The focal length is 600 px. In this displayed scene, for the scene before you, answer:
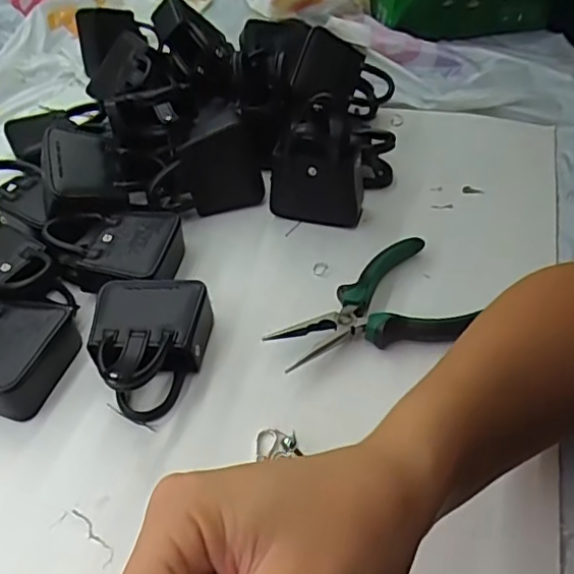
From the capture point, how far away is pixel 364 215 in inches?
20.84

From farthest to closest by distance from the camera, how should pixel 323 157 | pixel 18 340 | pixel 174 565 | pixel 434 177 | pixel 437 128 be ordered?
pixel 437 128, pixel 434 177, pixel 323 157, pixel 18 340, pixel 174 565

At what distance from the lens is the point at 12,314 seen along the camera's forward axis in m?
0.413

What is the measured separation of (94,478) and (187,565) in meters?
0.210

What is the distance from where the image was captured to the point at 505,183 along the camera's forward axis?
0.556m

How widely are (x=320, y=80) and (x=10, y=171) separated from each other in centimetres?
31.9

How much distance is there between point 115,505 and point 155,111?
305mm

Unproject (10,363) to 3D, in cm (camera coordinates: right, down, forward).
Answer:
(-17.2, 4.8, 37.5)

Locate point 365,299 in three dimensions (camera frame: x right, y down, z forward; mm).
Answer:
(57, 9, 435)

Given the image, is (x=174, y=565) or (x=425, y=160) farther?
(x=425, y=160)

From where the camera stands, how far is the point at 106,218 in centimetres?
48.0

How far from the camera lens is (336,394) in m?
0.397

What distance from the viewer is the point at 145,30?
73.4 centimetres

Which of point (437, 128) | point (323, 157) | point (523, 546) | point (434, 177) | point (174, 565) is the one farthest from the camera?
point (437, 128)

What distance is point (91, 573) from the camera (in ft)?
1.054

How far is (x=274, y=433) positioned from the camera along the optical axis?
37.4 centimetres

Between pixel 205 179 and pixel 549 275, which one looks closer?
pixel 549 275

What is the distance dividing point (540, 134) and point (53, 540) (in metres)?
0.569

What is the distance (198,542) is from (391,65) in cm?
62.4

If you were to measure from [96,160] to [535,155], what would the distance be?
0.417m

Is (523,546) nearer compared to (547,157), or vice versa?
(523,546)

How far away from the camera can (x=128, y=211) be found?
19.26 inches

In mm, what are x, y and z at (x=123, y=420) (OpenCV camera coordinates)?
(-105, 86, 385)
